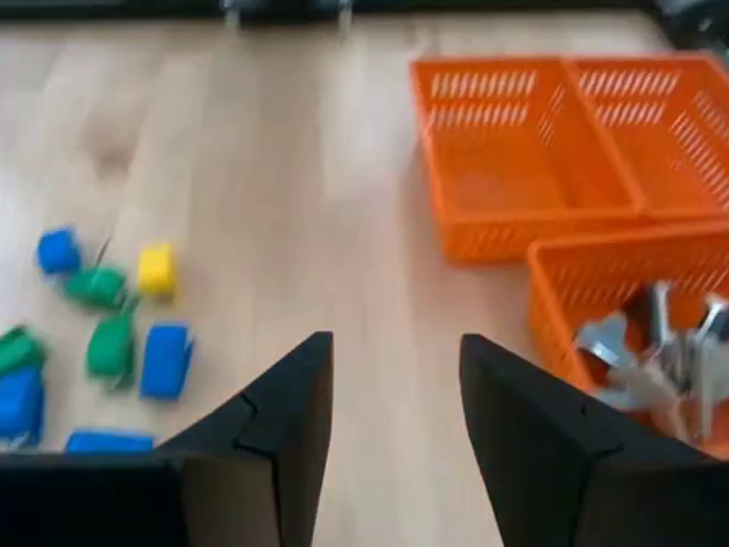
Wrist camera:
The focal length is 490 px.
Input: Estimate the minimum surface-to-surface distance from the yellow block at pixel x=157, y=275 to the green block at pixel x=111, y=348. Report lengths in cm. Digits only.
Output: 1.4
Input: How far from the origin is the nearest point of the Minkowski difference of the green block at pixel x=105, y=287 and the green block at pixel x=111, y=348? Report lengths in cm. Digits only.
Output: 1.0
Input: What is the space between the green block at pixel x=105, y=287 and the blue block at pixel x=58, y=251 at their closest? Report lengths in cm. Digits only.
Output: 0.9
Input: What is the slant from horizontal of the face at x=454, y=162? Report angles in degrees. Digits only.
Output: 1
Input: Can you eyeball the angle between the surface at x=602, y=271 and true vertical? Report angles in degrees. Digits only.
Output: 8
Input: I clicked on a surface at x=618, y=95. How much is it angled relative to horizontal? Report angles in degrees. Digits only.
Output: 78
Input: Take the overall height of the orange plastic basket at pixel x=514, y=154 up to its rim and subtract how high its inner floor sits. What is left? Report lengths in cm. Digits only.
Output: 5.6
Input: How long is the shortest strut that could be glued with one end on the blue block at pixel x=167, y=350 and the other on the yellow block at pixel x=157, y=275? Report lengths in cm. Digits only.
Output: 2.6
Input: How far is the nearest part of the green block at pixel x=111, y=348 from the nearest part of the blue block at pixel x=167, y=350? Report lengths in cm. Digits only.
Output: 1.1
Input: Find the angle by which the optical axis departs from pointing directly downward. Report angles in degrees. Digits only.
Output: 35
